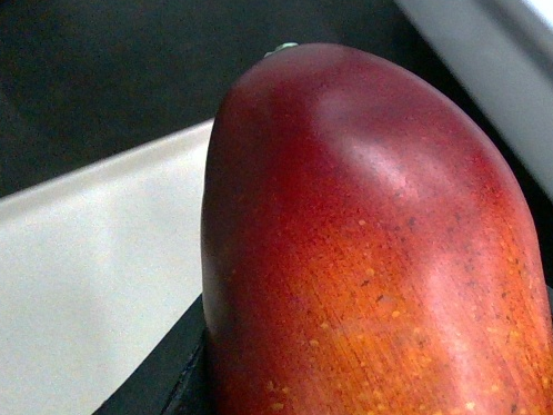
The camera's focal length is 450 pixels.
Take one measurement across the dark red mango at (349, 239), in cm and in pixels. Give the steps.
Actual span ≈ 5.6 cm
Endpoints: (203, 239), (535, 239)
Span in pixels = 535 − 203 = 332 px
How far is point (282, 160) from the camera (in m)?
0.07
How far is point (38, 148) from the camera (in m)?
0.24
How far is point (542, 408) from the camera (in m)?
0.06
